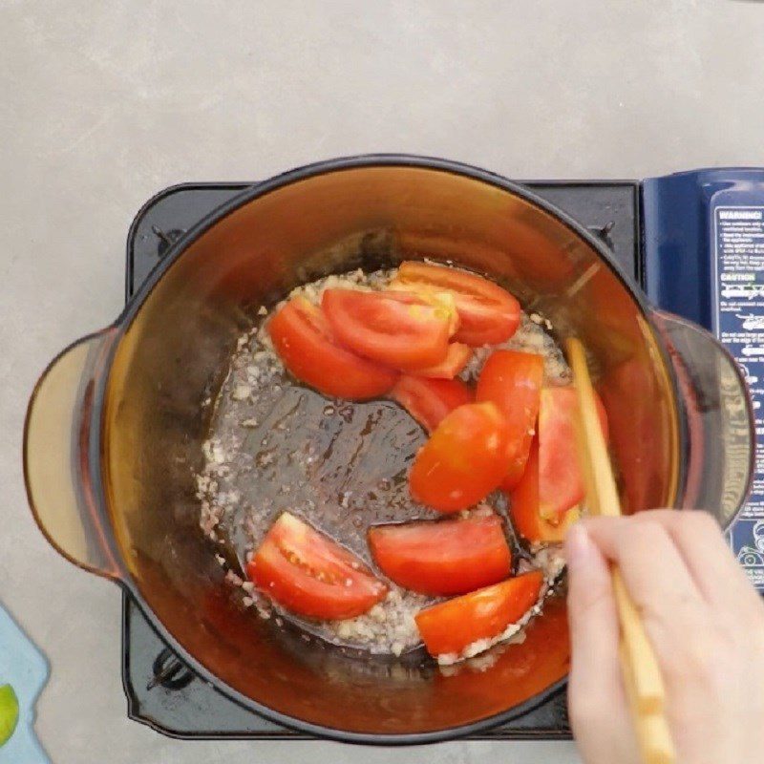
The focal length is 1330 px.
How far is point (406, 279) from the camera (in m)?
0.634
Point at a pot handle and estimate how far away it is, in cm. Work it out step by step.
Pixel: (68, 456)
Edge pixels: (66, 349), (74, 562)
Span in the image = sqrt((74 - 66)**2 + (562 - 349)**2) = 213 px
True span ~ 8.8 cm
Depth = focal length * true span / span in the image = 1330 * 8.8 / 213 = 54.9 cm
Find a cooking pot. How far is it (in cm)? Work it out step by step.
Pixel: (190, 339)
Edge pixels: (30, 499), (711, 339)
Span in the image = sqrt((711 - 30)**2 + (499 - 339)**2) = 700 px
True span ~ 30.6 cm
Depth = focal length * true span / span in the image = 1330 * 30.6 / 700 = 58.1 cm
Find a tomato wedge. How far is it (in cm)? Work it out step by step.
Pixel: (443, 554)
Edge pixels: (372, 554), (510, 554)
Span in the image = 510 - 372 = 138 px
True span ~ 6.3 cm
Depth = focal length * true span / span in the image = 1330 * 6.3 / 138 = 60.7 cm
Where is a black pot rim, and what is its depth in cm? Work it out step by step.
Pixel: (142, 297)
Edge pixels: (300, 732), (371, 154)
Span in the image = sqrt((371 - 300)**2 + (732 - 154)**2) = 582 px
True span ~ 23.9 cm
Depth = focal length * true span / span in the image = 1330 * 23.9 / 582 = 54.6 cm
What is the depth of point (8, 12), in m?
0.703
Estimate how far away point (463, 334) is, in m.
0.624
